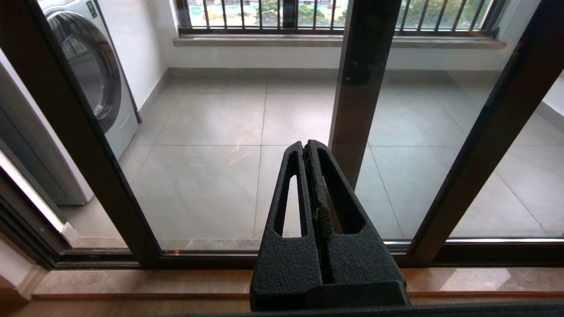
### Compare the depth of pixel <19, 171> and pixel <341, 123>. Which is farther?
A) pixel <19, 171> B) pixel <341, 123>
A

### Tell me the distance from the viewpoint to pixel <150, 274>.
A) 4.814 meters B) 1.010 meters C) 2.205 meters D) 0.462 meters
B

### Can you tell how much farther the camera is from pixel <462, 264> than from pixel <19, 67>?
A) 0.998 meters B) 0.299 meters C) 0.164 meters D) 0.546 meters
D

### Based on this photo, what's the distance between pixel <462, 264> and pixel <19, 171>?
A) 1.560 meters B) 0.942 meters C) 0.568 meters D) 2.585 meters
A

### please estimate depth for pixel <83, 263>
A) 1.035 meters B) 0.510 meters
A

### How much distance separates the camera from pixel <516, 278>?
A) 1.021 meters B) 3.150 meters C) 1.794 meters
A

